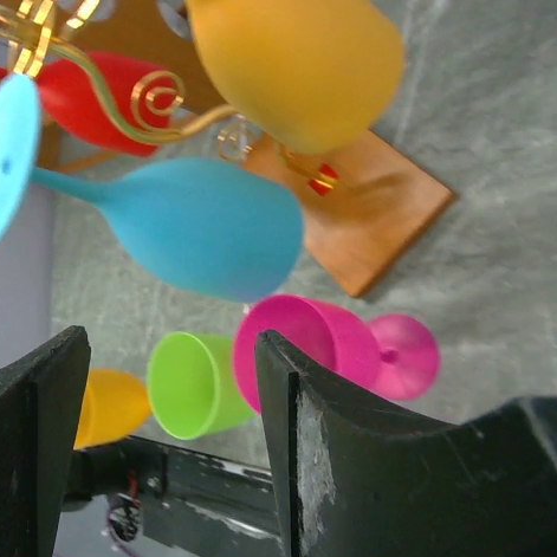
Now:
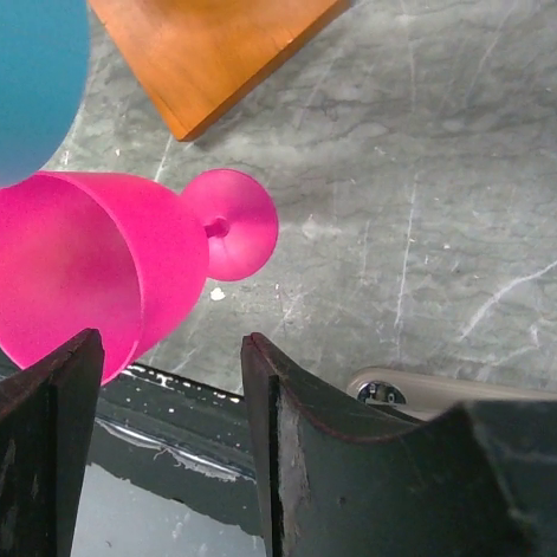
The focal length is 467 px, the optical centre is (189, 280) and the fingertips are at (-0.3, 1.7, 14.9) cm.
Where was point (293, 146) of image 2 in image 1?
[439, 290]
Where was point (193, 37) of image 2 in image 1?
[355, 232]
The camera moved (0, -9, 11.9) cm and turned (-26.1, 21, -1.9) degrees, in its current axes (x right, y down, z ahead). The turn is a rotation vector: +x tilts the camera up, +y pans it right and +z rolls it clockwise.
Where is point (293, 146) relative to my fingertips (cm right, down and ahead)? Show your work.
Same point in image 1: (439, 290)
Lens distortion: small
Corrected for the turn = (439, 290) rotated by (26.1, -21, 1.9) degrees = (261, 79)
Disparity in y = 79 - 146 = -67 px
Pixels from centre = 79 - 280 = -201 px
Depth = (focal length * move down - pixels from centre * move ahead) / disparity = (467 * (-9) - (-201) * 11.9) / (-67) = (-4203 - (-2391.9)) / (-67) = -1811.1 / (-67) = 27.0 cm
Right of the camera = (x - centre x) * depth / focal length = (293 - 189) * 27.0 / 467 = 6.0 cm
Down from the camera = (y - centre y) * depth / focal length = (146 - 280) * 27.0 / 467 = -7.7 cm
From the fingertips = (right, down, depth) - fingertips = (6.0, -7.7, 27.0) - (-0.3, 1.7, 14.9) = (6.3, -9.4, 12.1) cm
Is that point where the fingertips would close? no
